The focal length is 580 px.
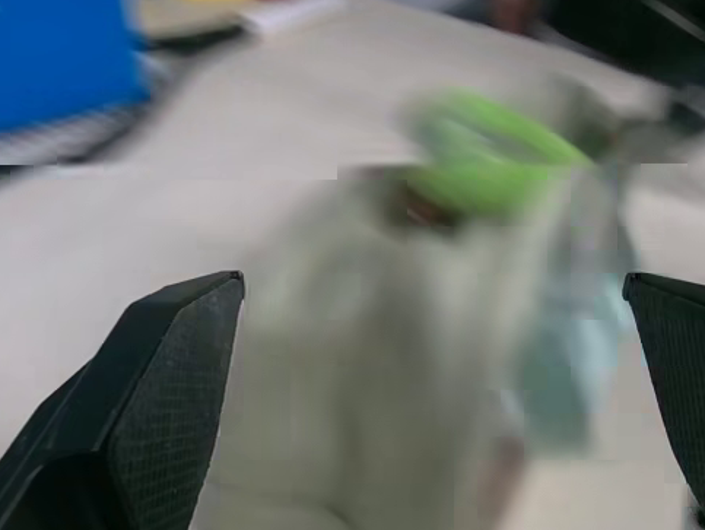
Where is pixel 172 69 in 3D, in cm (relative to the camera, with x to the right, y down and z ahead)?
(-17.6, -19.2, 57.1)

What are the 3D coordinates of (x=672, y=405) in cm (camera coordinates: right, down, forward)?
(4.9, 2.2, 8.6)

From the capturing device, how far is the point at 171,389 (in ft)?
0.235

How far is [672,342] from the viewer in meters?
0.086

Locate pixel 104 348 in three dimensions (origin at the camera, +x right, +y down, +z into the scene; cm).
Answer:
(-3.0, 1.0, 7.1)

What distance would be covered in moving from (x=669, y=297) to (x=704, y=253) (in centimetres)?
39.0

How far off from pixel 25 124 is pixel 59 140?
4.1 cm

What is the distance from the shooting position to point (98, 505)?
60 millimetres

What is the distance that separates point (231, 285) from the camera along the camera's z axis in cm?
9.8

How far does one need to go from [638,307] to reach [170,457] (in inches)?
3.12

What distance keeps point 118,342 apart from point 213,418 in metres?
0.023

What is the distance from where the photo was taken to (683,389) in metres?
0.082

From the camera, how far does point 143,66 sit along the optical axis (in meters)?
0.552

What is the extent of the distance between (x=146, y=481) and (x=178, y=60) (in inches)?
23.14

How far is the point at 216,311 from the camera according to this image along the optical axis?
9.0 cm

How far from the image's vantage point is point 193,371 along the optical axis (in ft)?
0.258

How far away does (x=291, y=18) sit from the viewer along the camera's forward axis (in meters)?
0.716
